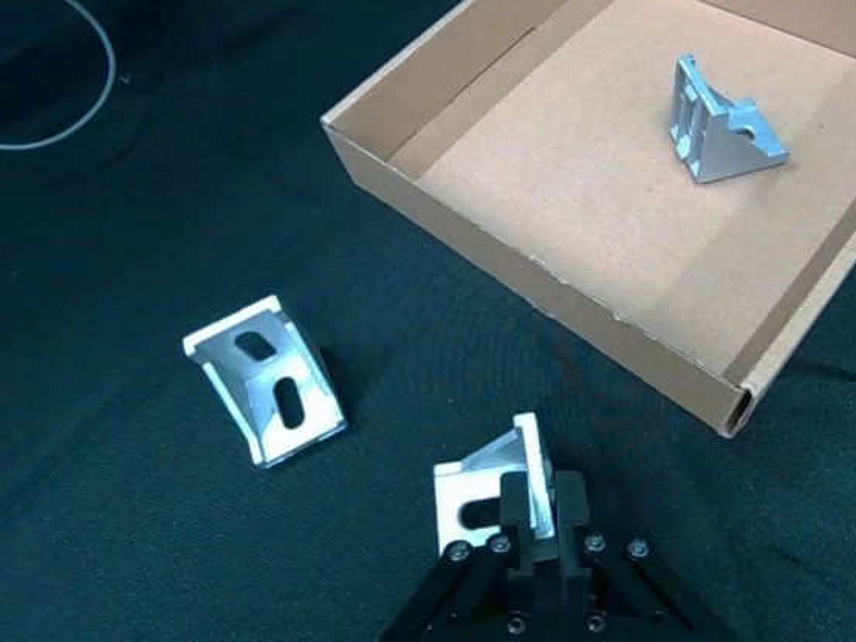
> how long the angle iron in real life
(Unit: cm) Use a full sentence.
The length of the angle iron is about 5.4 cm.
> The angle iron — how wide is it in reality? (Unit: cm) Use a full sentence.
In reality, the angle iron is 3.6 cm wide.
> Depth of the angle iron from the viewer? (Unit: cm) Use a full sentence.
The z-distance from the camera to the angle iron is 23.1 cm.
